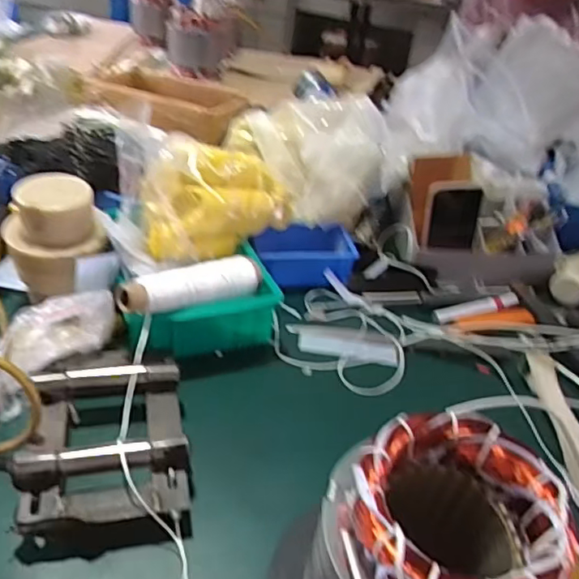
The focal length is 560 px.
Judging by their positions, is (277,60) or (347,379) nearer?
(347,379)

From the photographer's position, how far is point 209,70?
1.610 meters

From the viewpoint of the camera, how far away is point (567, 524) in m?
0.316

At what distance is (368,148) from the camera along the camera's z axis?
2.597 ft

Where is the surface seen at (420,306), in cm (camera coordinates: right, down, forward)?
(18.5, 2.3, 78.6)

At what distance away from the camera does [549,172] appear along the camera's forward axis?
1.031 meters

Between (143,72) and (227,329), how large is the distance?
677mm

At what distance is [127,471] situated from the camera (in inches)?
18.00

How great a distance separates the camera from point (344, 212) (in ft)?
2.729

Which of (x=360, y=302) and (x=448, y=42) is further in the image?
(x=448, y=42)

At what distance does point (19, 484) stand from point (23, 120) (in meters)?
0.716

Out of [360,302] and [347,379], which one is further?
[360,302]

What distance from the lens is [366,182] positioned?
812 mm

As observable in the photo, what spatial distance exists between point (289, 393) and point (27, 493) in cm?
29.0

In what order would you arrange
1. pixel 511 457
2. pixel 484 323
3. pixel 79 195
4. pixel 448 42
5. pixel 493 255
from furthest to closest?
pixel 448 42 > pixel 493 255 > pixel 484 323 > pixel 79 195 > pixel 511 457

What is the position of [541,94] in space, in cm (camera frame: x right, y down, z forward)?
(53.7, -41.6, 118.8)

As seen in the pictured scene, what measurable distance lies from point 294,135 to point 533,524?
67.3 centimetres

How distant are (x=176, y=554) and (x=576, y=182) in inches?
37.14

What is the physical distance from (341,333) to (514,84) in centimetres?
84.4

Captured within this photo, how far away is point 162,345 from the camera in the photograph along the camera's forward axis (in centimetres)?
61.2

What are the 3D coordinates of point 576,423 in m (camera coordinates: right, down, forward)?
(0.304, 0.142, 0.590)

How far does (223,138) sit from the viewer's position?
3.035 feet

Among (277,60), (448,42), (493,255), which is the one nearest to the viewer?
(493,255)
